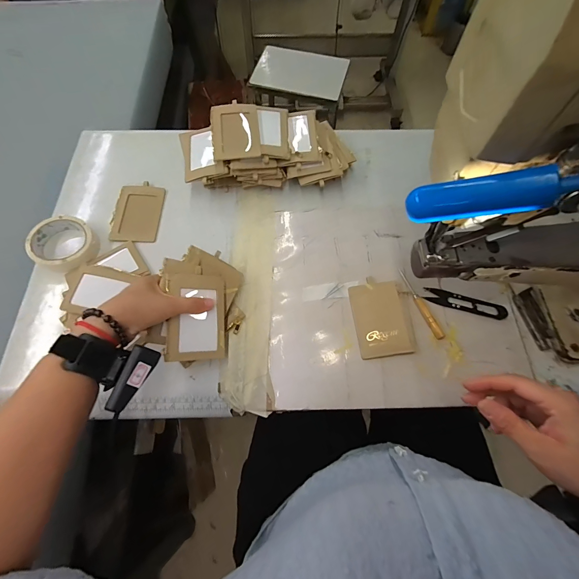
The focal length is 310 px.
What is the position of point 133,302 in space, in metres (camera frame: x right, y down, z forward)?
(-0.171, 0.014, 0.338)

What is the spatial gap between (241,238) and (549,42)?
0.429 metres

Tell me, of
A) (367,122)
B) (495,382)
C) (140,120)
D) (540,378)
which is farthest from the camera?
(367,122)

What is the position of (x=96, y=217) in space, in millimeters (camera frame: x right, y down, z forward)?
(-328, -123, 521)

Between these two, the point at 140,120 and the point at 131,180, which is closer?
the point at 131,180

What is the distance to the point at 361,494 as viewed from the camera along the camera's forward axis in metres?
0.281

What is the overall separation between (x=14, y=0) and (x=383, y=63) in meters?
1.494

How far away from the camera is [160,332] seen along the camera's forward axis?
382mm

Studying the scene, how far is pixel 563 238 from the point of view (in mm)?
336

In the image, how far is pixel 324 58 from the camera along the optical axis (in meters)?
1.069

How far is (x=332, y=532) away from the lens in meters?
0.244

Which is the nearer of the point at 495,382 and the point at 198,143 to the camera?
the point at 495,382

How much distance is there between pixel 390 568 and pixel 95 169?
681mm

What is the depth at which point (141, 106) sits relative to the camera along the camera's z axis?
0.753 m

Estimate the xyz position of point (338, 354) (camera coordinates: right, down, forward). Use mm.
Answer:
(70, 93, 438)

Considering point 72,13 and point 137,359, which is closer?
point 137,359

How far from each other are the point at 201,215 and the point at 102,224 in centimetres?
16.4

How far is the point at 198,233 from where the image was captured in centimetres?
51.0

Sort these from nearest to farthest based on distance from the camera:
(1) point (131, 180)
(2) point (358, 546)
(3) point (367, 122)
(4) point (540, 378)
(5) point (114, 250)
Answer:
(2) point (358, 546), (4) point (540, 378), (5) point (114, 250), (1) point (131, 180), (3) point (367, 122)

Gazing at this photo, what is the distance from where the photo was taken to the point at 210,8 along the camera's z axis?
140.6cm

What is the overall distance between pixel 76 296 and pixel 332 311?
14.50 inches

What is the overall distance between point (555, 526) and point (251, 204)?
20.73 inches

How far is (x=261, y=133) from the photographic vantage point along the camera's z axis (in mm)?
491
